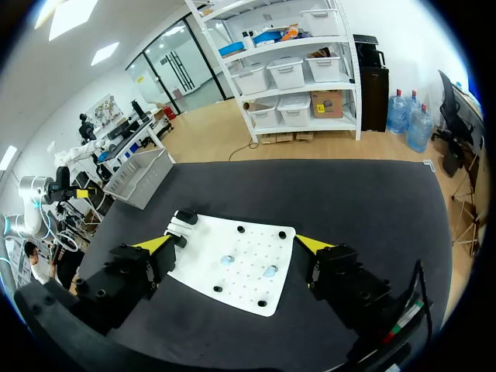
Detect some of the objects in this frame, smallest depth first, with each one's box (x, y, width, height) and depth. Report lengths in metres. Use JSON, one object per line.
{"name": "gray plastic crate", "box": [104, 149, 69, 61], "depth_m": 0.667}
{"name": "white metal shelf", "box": [240, 73, 116, 29], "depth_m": 0.983}
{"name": "white storage bin", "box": [305, 57, 35, 25], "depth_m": 0.991}
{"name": "white storage bin", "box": [267, 57, 38, 32], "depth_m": 1.079}
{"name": "blue tray", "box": [219, 42, 25, 14], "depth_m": 1.123}
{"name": "white storage bin", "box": [232, 63, 38, 32], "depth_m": 1.249}
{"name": "white metal shelf", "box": [254, 108, 102, 27], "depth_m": 1.297}
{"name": "brown cardboard box", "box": [311, 91, 32, 28], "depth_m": 1.309}
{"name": "white storage bin", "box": [277, 93, 34, 34], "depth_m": 1.357}
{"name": "white storage bin", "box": [249, 97, 35, 31], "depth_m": 1.582}
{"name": "brown cardboard box", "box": [296, 132, 18, 9], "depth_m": 1.584}
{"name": "brown cardboard box", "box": [276, 133, 18, 10], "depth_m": 1.670}
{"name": "brown cardboard box", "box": [260, 134, 17, 10], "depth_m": 1.793}

